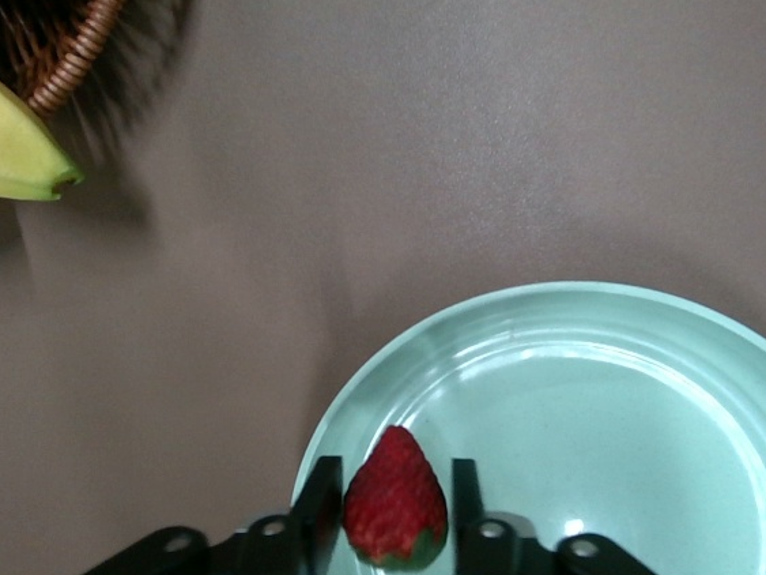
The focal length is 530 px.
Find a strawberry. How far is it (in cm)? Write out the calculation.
Pixel: (393, 498)
Edges: (395, 425), (395, 570)
Apparent span = 570 - 425 = 145 px
Physical span ≈ 3.9 cm
Depth = focal length × physical span / apparent span = 530 × 3.9 / 145 = 14.3 cm
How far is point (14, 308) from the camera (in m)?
0.229
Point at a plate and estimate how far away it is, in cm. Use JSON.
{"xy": [642, 425], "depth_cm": 18.8}
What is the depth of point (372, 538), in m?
0.132
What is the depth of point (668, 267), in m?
0.187
